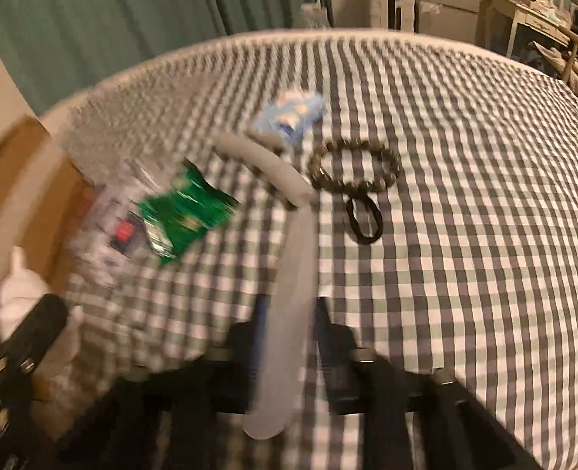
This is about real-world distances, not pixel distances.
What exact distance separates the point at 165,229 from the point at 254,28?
2119mm

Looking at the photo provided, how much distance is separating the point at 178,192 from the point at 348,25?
195.6 cm

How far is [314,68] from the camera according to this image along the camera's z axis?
0.313 meters

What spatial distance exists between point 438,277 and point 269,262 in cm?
12.6

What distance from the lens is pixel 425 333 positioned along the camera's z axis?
0.499 feet

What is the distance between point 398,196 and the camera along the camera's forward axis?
0.208m

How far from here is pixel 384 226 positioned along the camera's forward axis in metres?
0.197

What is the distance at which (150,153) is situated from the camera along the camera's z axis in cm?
29.3

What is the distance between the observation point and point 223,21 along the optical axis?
1.526m

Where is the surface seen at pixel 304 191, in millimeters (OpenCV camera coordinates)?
(12, -34, 210)

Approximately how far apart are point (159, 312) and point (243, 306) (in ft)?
0.236

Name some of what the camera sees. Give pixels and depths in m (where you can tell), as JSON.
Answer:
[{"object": "foam tube", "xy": [264, 164], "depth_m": 0.232}, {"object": "bead bracelet", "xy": [353, 168]}, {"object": "foil packet", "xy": [186, 212], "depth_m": 0.215}, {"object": "tissue pack", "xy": [290, 116], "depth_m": 0.237}, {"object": "hair tie", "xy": [364, 221]}, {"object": "checked cloth", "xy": [486, 247], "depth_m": 0.172}]

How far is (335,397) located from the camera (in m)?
0.070

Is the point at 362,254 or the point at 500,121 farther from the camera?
the point at 500,121

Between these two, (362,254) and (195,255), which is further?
(195,255)

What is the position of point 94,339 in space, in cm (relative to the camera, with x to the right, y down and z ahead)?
(-18.0, 9.7, 18.6)

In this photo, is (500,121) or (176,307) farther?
(500,121)

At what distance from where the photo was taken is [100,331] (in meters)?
0.188
